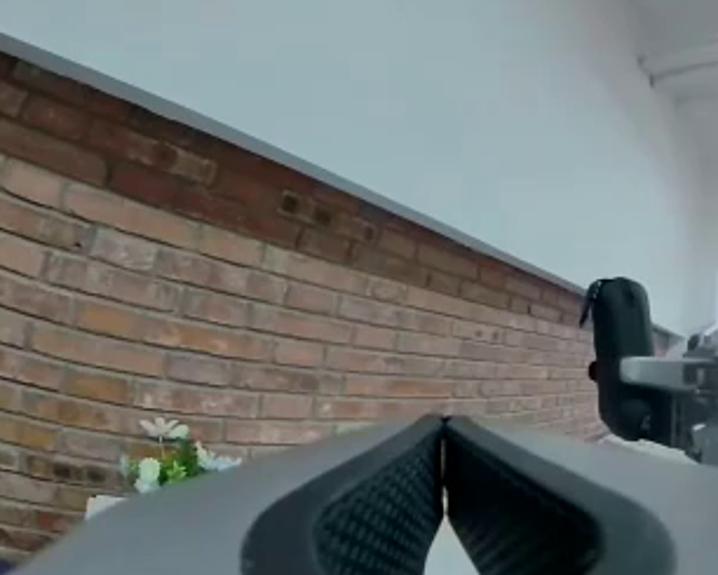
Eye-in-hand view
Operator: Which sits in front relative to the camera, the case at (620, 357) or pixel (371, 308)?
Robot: The case at (620, 357) is nearer.
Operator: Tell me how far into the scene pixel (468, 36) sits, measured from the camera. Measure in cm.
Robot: Depth: 71.1cm.
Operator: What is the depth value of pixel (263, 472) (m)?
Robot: It's 0.085m away.
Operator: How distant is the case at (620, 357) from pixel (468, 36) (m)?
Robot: It comes to 0.814m.
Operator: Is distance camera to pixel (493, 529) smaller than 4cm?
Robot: No
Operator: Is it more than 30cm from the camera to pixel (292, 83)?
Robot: Yes
